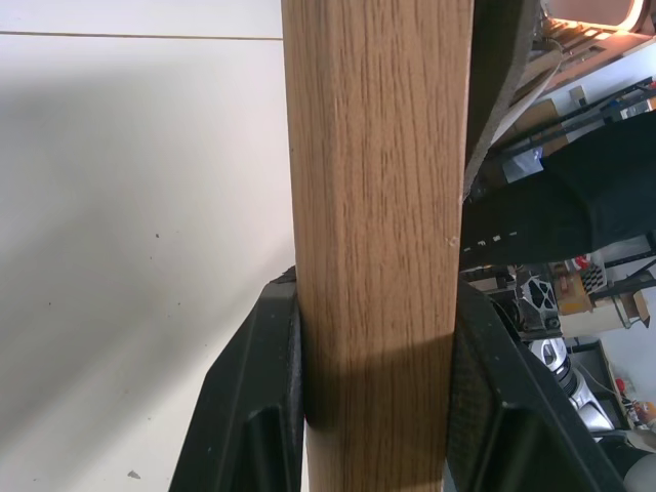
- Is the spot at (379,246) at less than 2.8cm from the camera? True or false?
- false
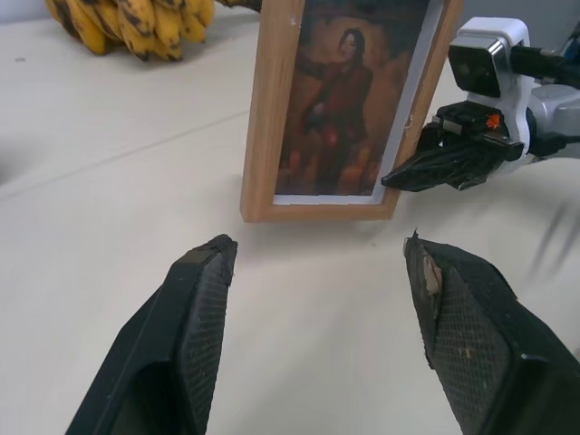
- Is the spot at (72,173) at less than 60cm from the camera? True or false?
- true
